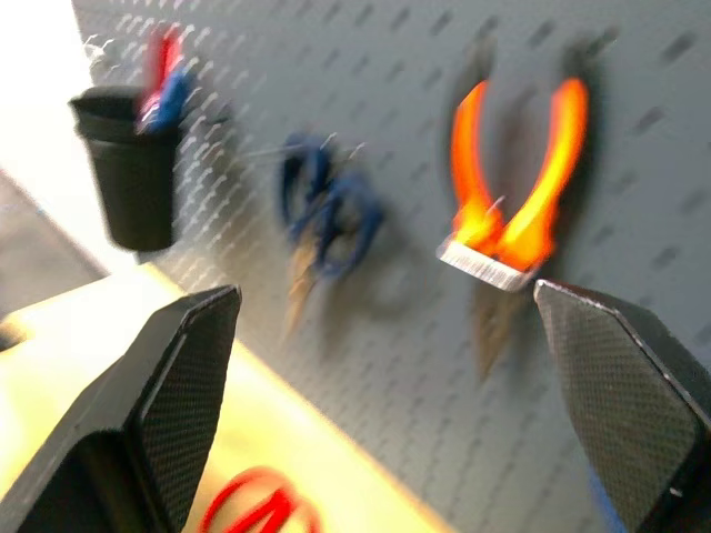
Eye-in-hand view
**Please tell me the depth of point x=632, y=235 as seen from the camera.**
7.1in.

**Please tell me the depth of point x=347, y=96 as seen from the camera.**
10.2in.

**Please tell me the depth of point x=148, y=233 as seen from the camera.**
14.0in.

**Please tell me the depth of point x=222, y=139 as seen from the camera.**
14.5in.

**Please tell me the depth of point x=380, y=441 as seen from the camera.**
14.9in.

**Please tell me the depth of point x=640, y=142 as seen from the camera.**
6.6in.

